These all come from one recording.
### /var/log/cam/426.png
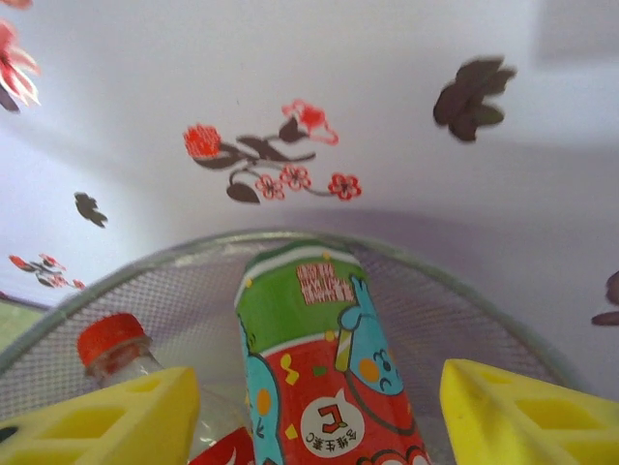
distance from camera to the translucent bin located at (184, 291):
21 cm
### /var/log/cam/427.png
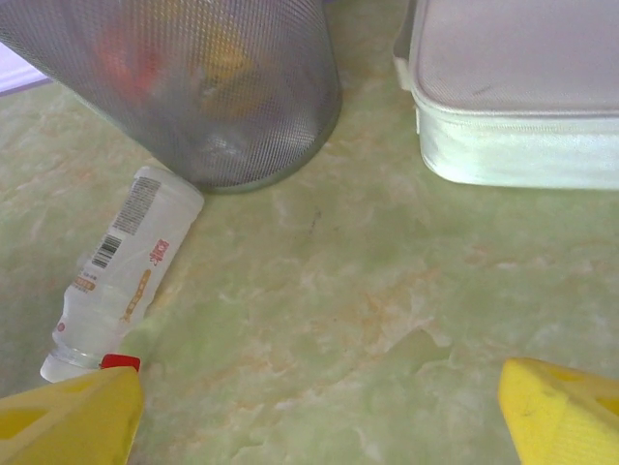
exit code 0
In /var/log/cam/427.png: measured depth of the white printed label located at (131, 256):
32 cm
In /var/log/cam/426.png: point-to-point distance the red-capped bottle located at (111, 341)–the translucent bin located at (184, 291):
4 cm
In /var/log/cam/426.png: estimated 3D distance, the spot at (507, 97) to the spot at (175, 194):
23 cm
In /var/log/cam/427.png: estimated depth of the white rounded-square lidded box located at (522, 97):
24 cm
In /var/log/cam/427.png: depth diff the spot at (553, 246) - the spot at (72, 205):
-16 cm
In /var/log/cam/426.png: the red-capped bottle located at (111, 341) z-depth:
18 cm
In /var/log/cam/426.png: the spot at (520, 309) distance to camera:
26 cm
